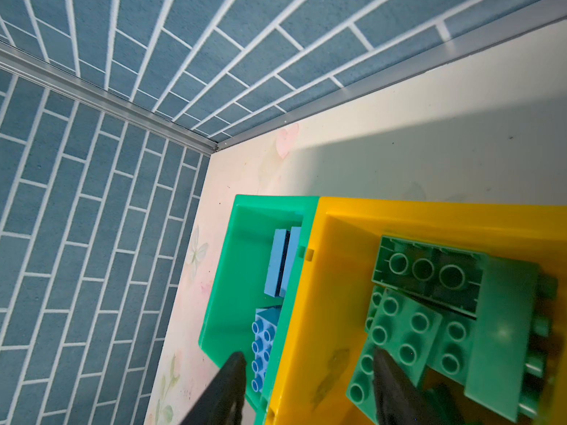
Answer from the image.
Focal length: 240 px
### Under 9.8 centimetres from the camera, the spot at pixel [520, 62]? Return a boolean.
False

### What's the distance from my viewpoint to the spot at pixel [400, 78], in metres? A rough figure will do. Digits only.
0.24

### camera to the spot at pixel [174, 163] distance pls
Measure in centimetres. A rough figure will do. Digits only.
63

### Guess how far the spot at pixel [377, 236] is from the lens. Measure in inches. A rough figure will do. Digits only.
7

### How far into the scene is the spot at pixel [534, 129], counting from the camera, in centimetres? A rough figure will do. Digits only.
14

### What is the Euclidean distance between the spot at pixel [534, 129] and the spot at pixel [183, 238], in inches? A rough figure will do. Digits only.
26

